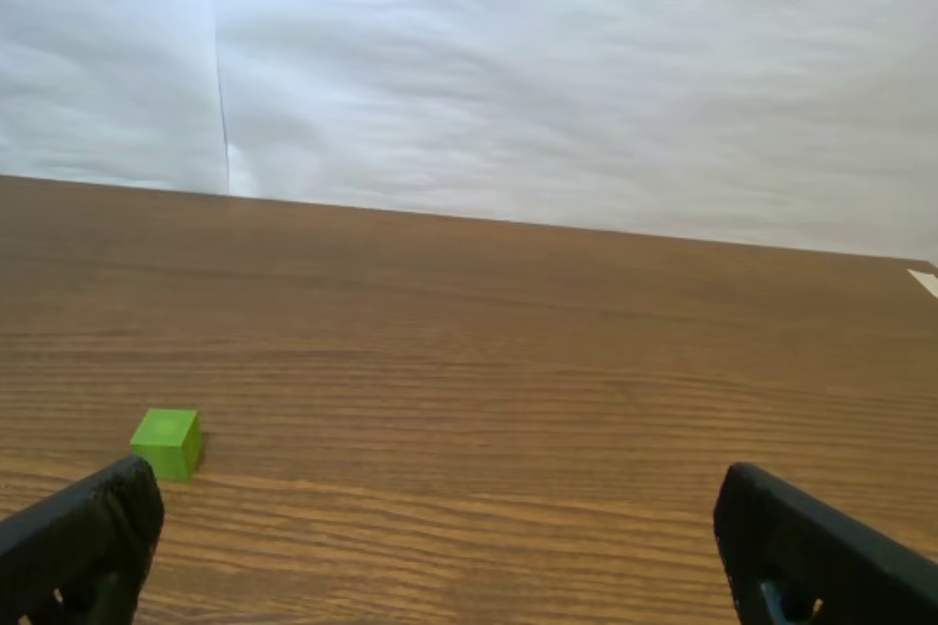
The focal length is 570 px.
- fingertip-to-green cube seen at (165, 443) lateral offset (centimetres): left: 14.4
- the green cube seen at (165, 443) observed depth (centimetres): 29.7
